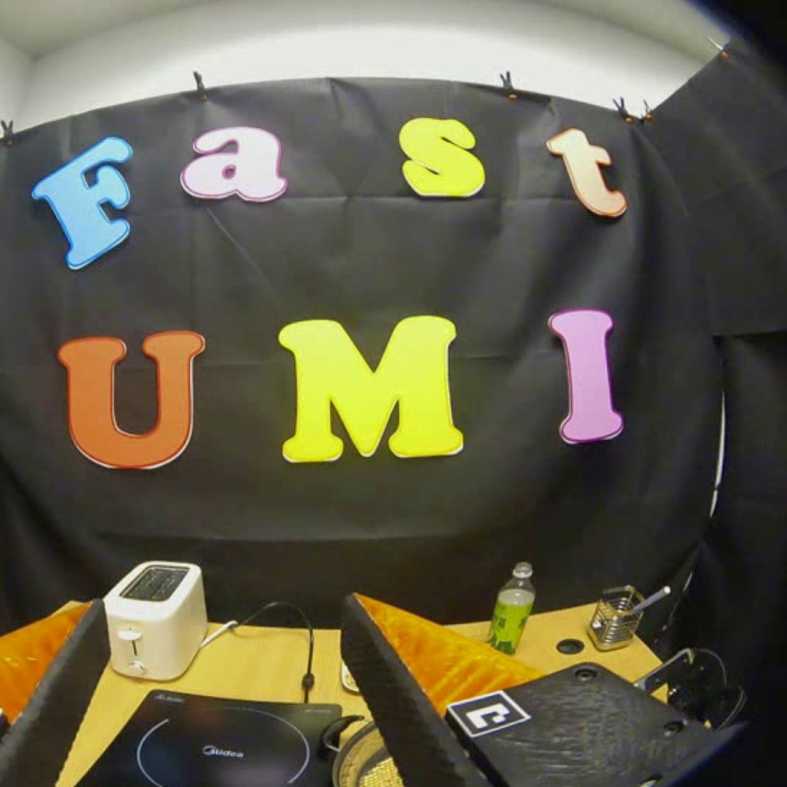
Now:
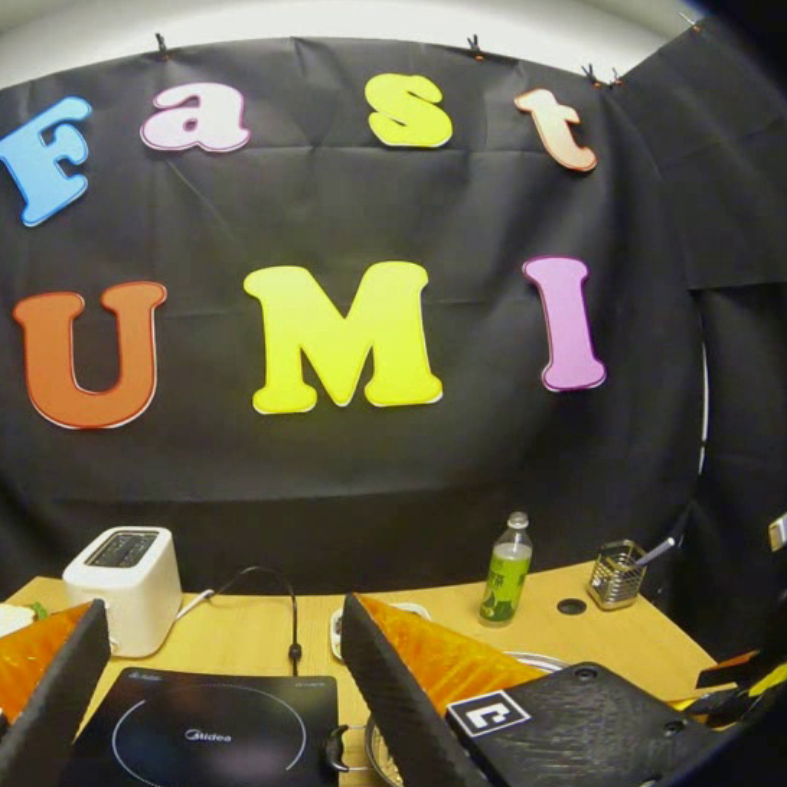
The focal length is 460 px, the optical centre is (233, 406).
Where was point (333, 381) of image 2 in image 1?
[360, 432]
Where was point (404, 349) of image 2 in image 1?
[429, 403]
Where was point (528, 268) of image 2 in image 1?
[554, 322]
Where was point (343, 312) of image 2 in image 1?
[373, 366]
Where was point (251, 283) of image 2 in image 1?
[286, 336]
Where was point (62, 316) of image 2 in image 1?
[105, 360]
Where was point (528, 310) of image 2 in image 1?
[551, 364]
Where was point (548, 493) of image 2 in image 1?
[560, 540]
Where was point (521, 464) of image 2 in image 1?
[535, 512]
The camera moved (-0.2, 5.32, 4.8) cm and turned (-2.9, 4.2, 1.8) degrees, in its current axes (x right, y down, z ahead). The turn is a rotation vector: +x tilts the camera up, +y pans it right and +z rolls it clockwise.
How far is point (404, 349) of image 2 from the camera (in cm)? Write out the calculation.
Same point in image 1: (429, 403)
Lens distortion: too large to triangulate
Depth: about 75.7 cm
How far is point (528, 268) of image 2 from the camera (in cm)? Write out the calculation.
Same point in image 1: (554, 322)
Lens distortion: too large to triangulate
Depth: about 70.3 cm
